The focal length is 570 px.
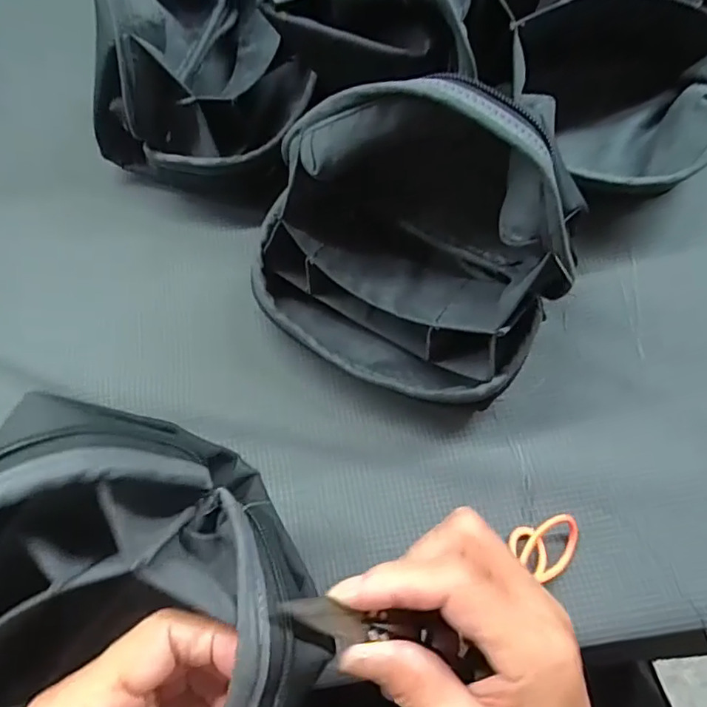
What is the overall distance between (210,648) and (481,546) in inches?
3.78

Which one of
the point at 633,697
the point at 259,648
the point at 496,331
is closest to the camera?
the point at 259,648

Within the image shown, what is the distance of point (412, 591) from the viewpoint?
0.186m

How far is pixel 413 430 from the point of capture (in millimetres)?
337

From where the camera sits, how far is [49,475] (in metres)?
0.175

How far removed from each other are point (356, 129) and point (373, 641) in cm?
21.1

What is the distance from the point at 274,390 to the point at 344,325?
6.1cm

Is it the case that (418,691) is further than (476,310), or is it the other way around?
(476,310)

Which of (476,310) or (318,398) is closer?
(476,310)

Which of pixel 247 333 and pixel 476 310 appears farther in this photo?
pixel 247 333

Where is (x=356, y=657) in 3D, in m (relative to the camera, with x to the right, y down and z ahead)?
(0.001, 0.102, 0.190)

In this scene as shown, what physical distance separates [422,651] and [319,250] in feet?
0.669

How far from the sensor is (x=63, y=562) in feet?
0.617

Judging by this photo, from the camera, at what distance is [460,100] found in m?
0.234

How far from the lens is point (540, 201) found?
24.3 centimetres

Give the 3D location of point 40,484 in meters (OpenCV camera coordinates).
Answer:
(-0.095, 0.040, 0.173)

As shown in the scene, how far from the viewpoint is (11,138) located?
1.422 feet

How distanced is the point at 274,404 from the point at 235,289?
0.276 ft

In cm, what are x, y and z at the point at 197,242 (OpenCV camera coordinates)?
(-10.8, -7.6, 39.3)

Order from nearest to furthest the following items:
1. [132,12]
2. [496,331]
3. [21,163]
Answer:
[496,331] → [132,12] → [21,163]

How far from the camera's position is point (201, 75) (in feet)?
1.328

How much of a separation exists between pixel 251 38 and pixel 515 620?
0.401 meters

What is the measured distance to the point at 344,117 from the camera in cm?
25.9
